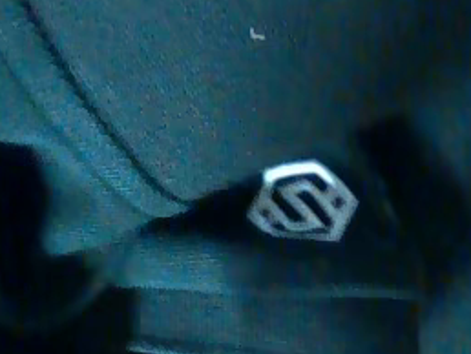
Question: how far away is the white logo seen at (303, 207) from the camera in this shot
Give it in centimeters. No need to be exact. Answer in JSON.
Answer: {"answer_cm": 10}

